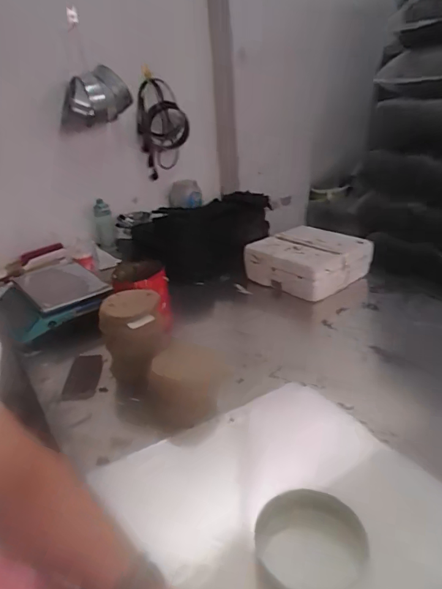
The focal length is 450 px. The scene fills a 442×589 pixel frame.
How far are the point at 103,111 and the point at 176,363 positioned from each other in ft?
3.723

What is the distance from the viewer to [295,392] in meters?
1.034

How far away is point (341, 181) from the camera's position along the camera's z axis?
2211mm

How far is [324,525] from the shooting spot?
0.735m

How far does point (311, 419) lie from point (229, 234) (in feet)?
2.868

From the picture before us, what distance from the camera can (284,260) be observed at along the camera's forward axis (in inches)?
56.61

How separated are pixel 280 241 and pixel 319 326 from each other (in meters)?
0.367

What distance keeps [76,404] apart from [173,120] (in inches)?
51.96

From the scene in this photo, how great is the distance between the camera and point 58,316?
1309mm

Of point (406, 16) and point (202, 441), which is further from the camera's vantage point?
point (406, 16)

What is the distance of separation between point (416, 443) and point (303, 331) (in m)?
0.470

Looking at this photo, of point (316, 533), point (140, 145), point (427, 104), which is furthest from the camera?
point (140, 145)

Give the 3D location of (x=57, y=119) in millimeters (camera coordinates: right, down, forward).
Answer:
(-660, -708, 1820)

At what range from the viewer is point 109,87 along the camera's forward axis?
1.689 metres

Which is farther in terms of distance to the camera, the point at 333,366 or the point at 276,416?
the point at 333,366

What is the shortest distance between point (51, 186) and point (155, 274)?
91.8 cm

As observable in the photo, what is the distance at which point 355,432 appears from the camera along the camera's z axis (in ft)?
3.035

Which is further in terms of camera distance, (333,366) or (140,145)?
(140,145)

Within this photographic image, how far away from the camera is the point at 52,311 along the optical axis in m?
1.319

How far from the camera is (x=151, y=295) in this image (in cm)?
111.8

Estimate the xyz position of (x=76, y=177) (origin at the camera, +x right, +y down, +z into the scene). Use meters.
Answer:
(-0.613, -0.495, 1.906)

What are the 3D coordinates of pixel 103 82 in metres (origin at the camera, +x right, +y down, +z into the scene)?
(-0.440, -0.797, 1.689)

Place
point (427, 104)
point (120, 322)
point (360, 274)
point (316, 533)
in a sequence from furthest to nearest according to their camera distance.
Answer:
point (427, 104) > point (360, 274) > point (120, 322) > point (316, 533)
